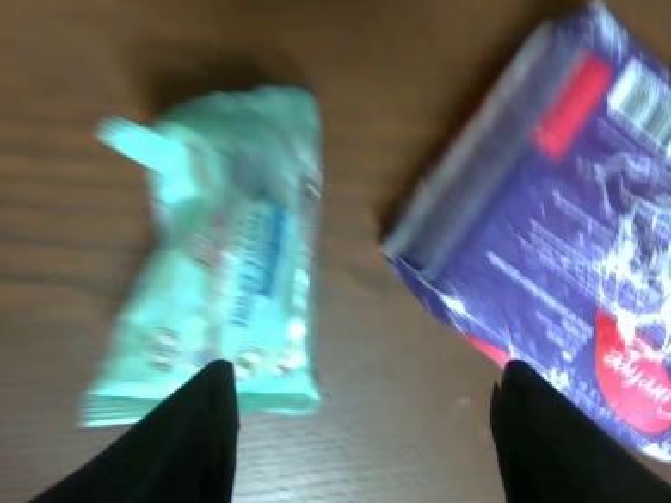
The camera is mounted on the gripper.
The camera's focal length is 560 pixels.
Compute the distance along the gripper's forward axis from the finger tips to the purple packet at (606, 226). 9.2 centimeters
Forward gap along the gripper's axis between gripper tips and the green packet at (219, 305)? 8.1 centimeters
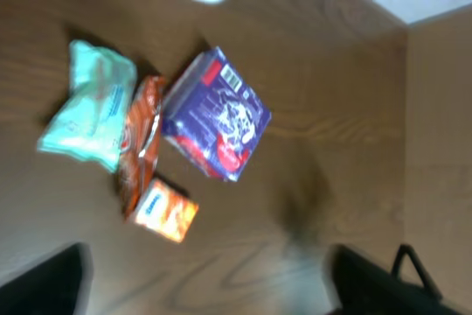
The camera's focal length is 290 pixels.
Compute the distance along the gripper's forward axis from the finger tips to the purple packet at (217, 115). 25.7 centimeters
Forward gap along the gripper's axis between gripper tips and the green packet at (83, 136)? 18.6 centimeters
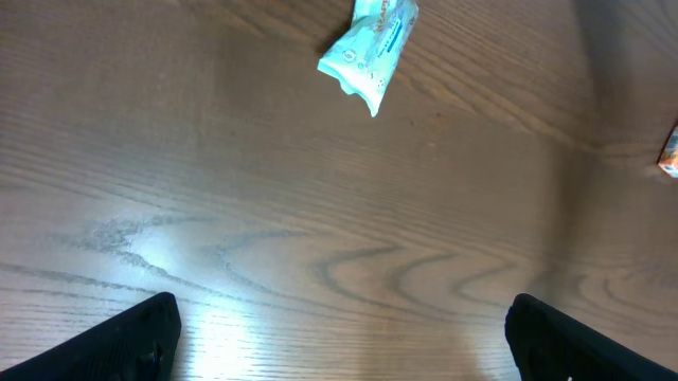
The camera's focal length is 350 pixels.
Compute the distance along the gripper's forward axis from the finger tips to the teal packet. 28.5 centimeters
